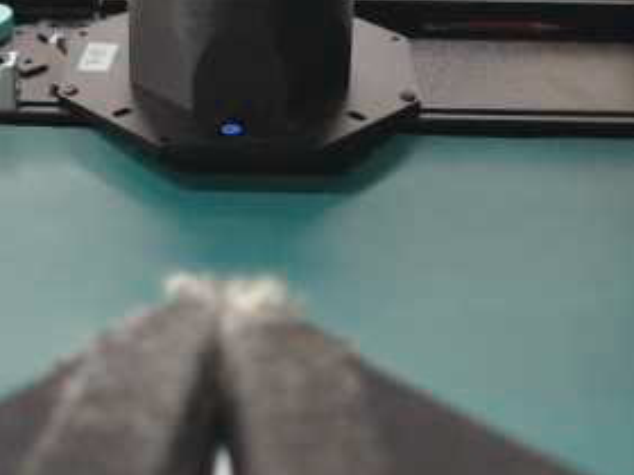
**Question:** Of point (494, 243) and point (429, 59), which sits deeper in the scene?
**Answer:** Point (429, 59).

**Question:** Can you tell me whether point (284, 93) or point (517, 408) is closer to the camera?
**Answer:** Point (517, 408).

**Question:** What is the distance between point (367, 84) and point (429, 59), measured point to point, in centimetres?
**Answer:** 9.3 centimeters.

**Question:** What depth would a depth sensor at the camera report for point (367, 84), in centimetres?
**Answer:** 81.6 centimeters.

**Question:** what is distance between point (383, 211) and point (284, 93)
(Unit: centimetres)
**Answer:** 7.8 centimeters.

